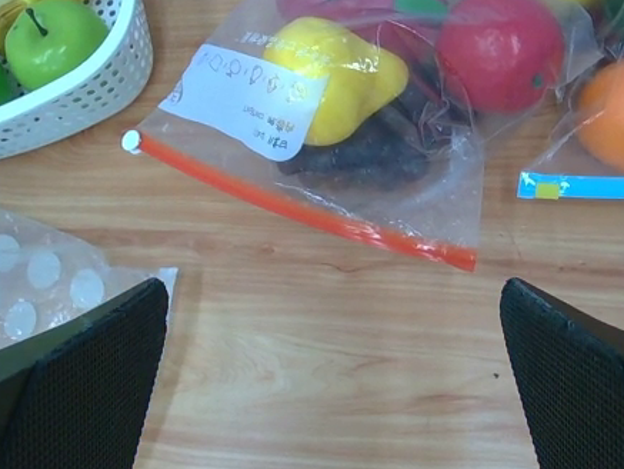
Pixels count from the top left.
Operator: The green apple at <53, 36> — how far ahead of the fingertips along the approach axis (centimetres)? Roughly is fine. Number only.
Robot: 28
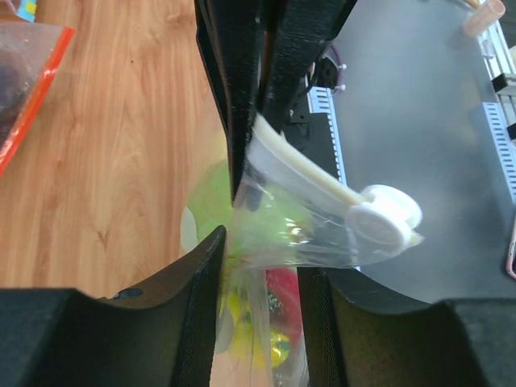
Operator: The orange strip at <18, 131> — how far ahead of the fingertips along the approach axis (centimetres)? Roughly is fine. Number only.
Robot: 18
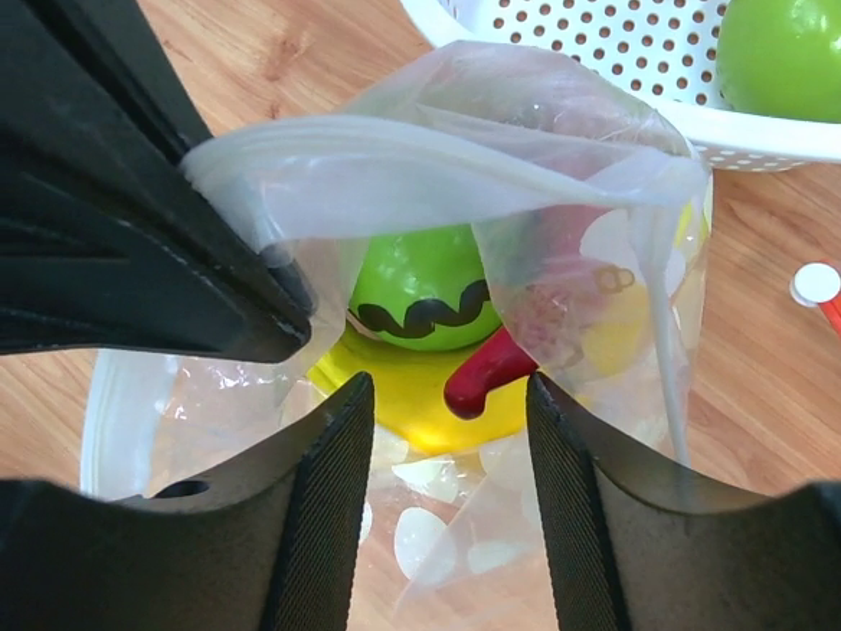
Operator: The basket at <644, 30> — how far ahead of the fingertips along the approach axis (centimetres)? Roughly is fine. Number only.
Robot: 21
